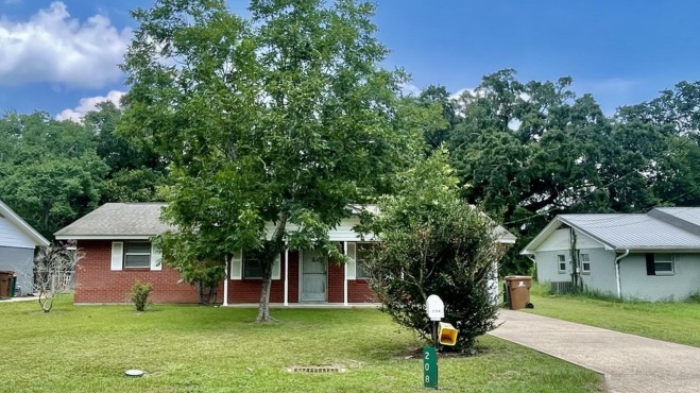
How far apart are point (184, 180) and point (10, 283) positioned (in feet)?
46.1

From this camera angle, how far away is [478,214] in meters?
8.67

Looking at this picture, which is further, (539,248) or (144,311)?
(539,248)

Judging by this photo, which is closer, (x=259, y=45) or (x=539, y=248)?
(x=259, y=45)

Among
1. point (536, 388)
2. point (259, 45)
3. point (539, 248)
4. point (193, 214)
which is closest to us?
point (536, 388)

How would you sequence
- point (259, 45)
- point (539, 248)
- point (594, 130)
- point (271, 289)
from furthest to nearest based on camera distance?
point (594, 130), point (539, 248), point (271, 289), point (259, 45)

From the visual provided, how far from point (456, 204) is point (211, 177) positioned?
614 centimetres

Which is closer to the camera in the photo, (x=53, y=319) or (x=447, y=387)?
(x=447, y=387)

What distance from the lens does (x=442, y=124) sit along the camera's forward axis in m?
19.0

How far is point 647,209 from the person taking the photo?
36.8 metres

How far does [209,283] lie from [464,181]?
22452 mm

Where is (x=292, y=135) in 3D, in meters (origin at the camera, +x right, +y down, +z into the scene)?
(-1.29, -1.37, 12.13)

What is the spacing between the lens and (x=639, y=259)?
2094cm

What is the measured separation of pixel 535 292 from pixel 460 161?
12.1 m

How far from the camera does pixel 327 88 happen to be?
539 inches

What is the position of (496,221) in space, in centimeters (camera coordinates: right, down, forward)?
(230, 39, 860)

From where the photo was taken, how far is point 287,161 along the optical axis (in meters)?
12.3

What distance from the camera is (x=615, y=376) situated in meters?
6.94

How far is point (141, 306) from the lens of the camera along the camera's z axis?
15715 mm

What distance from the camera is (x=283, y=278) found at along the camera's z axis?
60.7 ft

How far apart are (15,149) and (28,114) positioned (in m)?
6.76

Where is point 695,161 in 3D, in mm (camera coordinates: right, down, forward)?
(25141, -2536, 40213)

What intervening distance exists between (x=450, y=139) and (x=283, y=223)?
2649 centimetres
